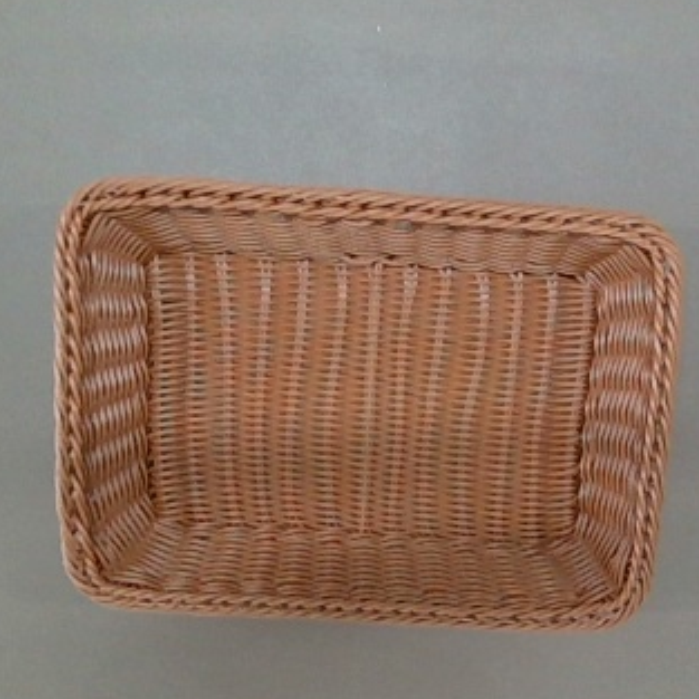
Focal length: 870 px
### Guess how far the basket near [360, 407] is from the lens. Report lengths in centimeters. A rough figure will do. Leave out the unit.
54

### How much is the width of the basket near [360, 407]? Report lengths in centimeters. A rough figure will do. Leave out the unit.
24

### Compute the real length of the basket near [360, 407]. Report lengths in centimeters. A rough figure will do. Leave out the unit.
34

